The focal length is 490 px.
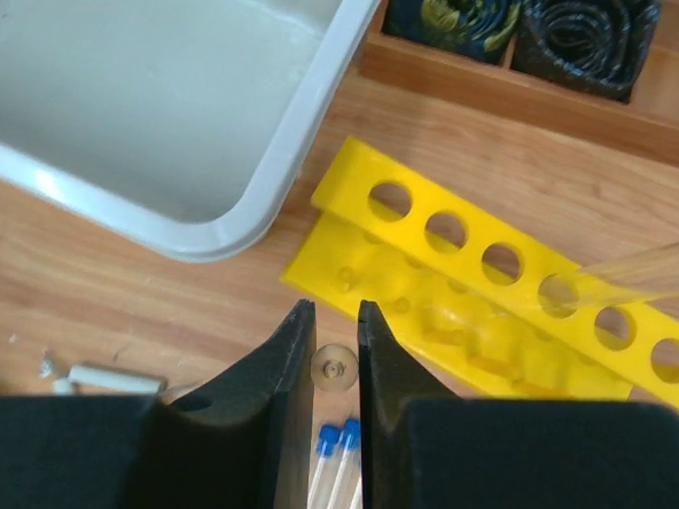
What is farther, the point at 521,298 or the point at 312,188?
the point at 312,188

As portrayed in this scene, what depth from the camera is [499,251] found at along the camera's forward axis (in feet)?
0.889

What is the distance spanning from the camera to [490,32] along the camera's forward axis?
0.994 ft

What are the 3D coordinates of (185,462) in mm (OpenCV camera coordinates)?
(-14, 19, 45)

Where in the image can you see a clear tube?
(334, 368)

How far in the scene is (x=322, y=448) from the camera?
0.303 m

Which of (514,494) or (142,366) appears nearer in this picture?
(514,494)

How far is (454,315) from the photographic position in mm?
311

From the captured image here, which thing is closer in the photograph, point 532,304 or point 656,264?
point 656,264

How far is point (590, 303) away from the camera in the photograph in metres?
0.218

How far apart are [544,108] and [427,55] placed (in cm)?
8.7

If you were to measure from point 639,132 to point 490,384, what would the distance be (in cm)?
19.3

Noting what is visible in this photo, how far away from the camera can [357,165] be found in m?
0.246

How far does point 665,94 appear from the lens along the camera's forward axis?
35.0 centimetres

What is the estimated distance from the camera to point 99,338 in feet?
1.044

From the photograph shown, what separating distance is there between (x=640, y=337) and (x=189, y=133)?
296 millimetres

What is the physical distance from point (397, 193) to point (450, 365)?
0.391 ft

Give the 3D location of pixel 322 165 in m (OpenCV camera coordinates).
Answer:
(-0.011, -0.061, 0.339)
